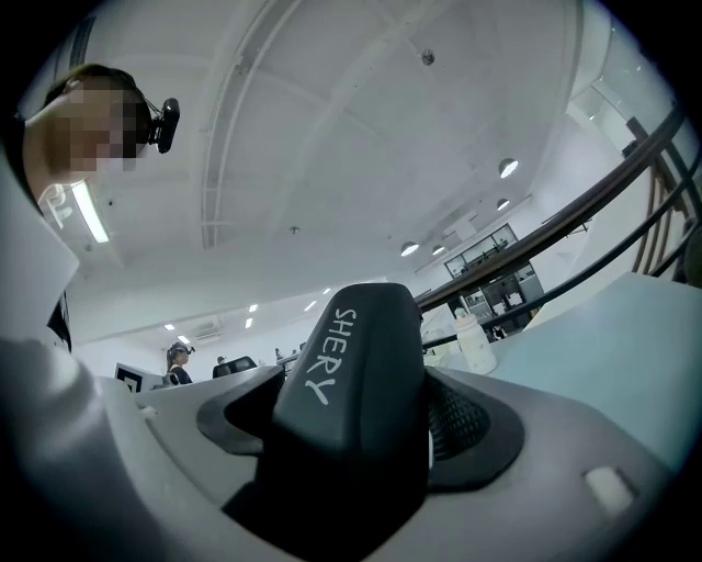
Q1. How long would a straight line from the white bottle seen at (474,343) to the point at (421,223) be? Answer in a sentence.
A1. The white bottle seen at (474,343) and the point at (421,223) sit about 19.9 ft from each other.

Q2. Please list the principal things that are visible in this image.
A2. A black device, a bottle, ceiling lights, dark curved bars and two people wearing head-mounted devices are visible.

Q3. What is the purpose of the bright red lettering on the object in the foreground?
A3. The lettering on the object in the foreground is white rather than red, and it reads "SHERY".

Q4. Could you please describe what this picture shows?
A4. The picture is a fisheye view of a bright indoor workspace, with a dark piece of equipment in the foreground, a person leaning in at the left, and a white ceiling with lights overhead.

